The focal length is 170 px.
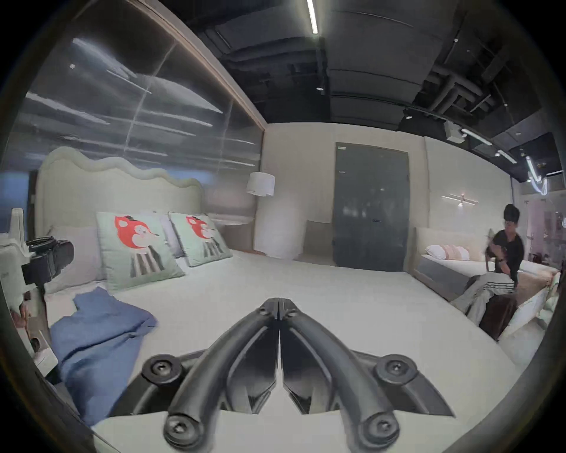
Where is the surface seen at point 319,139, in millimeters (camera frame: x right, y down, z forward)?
(684, -1637, 2780)

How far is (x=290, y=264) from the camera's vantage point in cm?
122.2

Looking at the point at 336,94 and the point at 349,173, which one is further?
the point at 349,173

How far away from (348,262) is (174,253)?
2594 millimetres

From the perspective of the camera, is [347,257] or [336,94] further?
[347,257]

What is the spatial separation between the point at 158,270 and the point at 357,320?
2.816 ft

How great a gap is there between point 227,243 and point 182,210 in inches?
38.55

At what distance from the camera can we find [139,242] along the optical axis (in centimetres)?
59.0

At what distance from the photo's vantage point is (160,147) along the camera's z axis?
1037 mm

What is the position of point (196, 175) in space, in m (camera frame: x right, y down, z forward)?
(-0.899, -0.542, 1.539)

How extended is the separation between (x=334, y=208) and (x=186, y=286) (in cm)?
256.1

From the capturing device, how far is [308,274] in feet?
3.413

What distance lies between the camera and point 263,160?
9.994 ft

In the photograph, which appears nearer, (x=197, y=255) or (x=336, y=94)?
(x=197, y=255)

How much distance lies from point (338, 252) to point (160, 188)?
8.737 ft

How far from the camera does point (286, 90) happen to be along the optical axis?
289.4 cm

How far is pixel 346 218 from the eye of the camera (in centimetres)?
272.3

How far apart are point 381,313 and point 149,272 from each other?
100.3 cm

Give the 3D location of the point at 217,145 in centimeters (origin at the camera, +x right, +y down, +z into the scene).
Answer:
(-81.0, -100.3, 180.2)

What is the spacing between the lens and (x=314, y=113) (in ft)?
9.087

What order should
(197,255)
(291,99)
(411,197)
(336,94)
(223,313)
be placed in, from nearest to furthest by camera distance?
(223,313) → (197,255) → (336,94) → (411,197) → (291,99)

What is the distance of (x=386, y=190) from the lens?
2.537m

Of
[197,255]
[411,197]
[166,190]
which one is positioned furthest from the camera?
[411,197]
